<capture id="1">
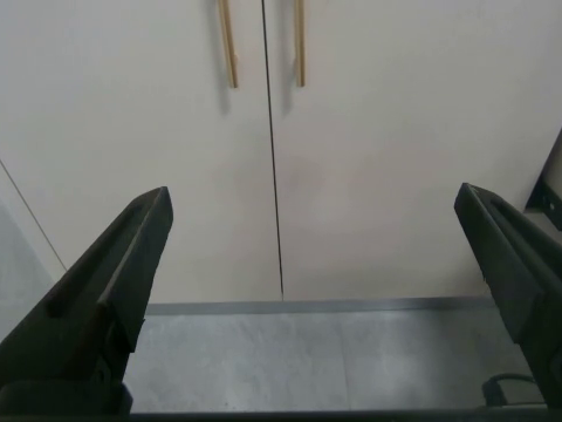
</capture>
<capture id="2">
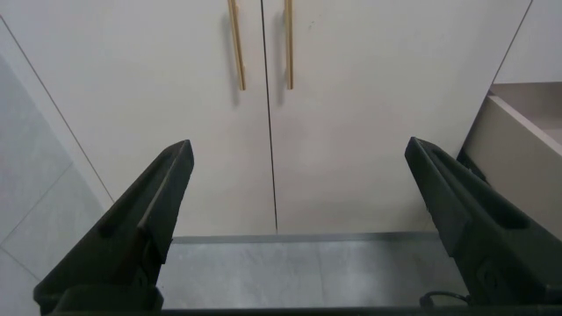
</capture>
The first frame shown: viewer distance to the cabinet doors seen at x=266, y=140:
21.7 in
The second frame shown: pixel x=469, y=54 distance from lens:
19.2 in
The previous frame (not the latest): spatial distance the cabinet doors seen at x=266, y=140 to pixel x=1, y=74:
13.6 in
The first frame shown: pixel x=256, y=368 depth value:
31.1 in
